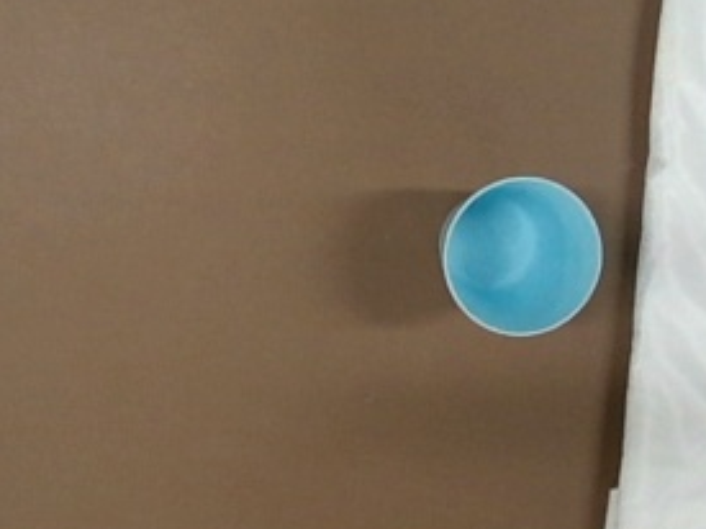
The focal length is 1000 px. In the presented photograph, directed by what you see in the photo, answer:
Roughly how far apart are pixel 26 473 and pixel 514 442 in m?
0.285

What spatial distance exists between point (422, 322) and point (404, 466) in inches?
3.35

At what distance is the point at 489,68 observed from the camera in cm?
55.8

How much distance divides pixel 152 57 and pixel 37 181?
3.68 inches

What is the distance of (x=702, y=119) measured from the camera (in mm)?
560

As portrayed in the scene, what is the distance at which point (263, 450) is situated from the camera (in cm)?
57.1

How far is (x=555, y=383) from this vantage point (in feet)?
1.896

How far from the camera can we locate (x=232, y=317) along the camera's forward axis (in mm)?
562

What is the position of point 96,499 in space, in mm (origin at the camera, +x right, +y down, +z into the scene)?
(-151, 138, 568)

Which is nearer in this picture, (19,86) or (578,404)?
(19,86)

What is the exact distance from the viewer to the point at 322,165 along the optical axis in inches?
21.96

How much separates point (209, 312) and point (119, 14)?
0.170 m

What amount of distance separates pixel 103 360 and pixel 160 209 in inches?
3.65

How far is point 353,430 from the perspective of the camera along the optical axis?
57.3 centimetres

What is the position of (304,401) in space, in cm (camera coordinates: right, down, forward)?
(-2.9, 8.0, 57.0)

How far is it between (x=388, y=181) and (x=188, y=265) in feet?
0.399

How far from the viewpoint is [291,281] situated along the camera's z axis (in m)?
0.563

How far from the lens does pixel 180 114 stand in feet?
1.804

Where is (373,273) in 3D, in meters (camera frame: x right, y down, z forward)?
(0.011, 0.006, 0.565)
